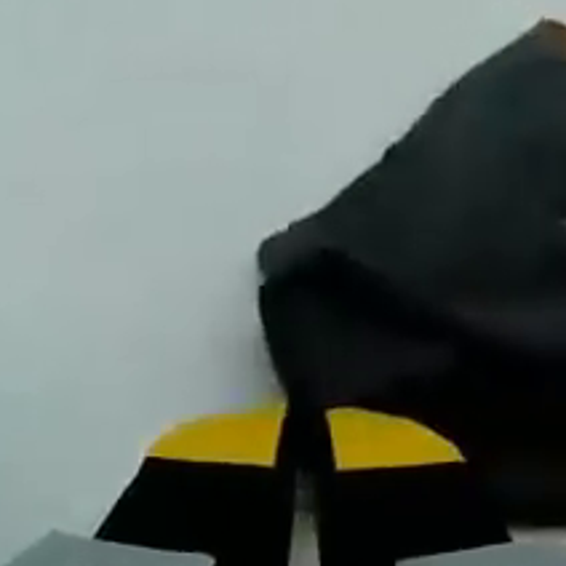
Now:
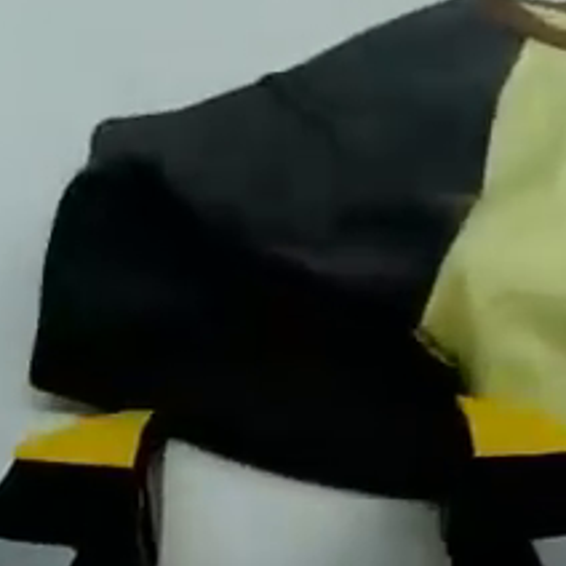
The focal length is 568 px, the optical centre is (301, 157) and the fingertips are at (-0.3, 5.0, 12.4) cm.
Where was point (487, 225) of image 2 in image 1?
out of view
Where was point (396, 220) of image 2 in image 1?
[552, 279]
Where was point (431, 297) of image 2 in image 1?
out of view
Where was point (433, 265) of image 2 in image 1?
out of view
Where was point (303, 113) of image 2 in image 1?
[443, 180]
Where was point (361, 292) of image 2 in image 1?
[541, 352]
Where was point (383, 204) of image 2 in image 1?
[537, 264]
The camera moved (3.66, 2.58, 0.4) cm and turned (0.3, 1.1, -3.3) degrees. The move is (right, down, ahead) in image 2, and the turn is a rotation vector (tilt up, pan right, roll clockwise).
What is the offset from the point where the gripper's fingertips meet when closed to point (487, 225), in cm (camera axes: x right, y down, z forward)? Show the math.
In image 1: out of view, so can't triangulate
Depth by eye ≈ 16.2 cm
Right of the camera ≈ 5.5 cm
Down from the camera ≈ 2.0 cm
Offset = (right, down, depth) - fingertips = (5.5, 2.0, 16.2) - (-0.3, 5.0, 12.4) = (5.8, -3.0, 3.8) cm
Is that point where the fingertips would close? no
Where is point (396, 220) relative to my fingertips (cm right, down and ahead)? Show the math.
In image 1: (552, 279)
Lens distortion: too large to triangulate
Depth by eye ≈ 16.0 cm
Right of the camera = (x - centre x) × depth / focal length = (396 - 301) × 16.0 / 568 = 2.7 cm
Down from the camera = (y - centre y) × depth / focal length = (220 - 157) × 16.0 / 568 = 1.8 cm
Offset = (right, down, depth) - fingertips = (2.7, 1.8, 16.0) - (-0.3, 5.0, 12.4) = (3.0, -3.2, 3.6) cm
Is that point where the fingertips would close? no
